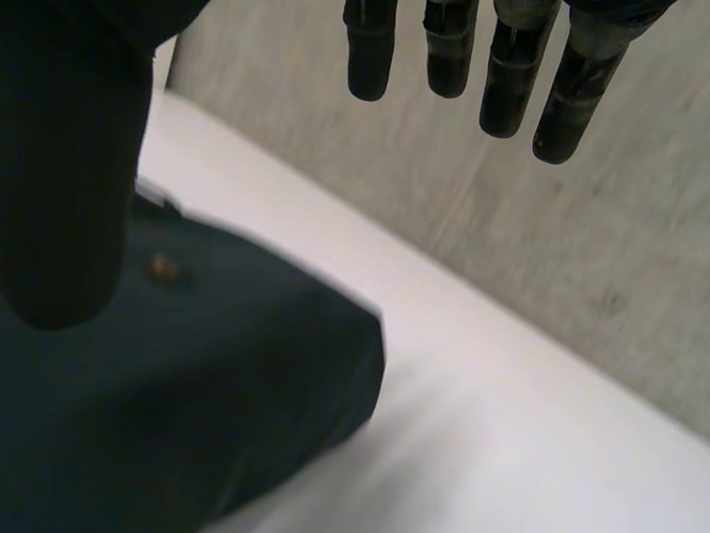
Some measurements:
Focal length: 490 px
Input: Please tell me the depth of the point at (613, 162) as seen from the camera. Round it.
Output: 50 cm
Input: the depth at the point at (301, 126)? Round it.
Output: 72 cm
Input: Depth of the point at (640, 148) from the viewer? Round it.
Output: 49 cm
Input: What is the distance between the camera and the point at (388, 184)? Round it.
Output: 65 cm
